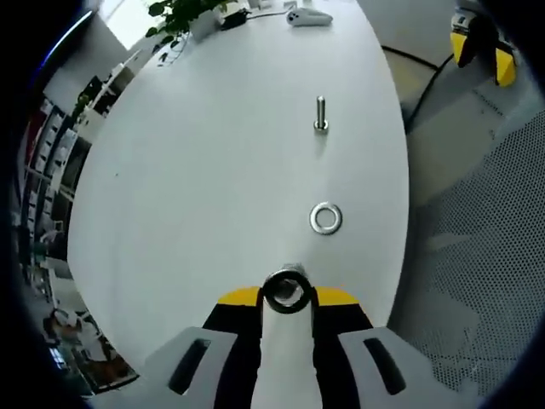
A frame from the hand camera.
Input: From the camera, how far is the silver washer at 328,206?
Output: 20.6 centimeters
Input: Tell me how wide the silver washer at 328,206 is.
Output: 3.8 centimeters
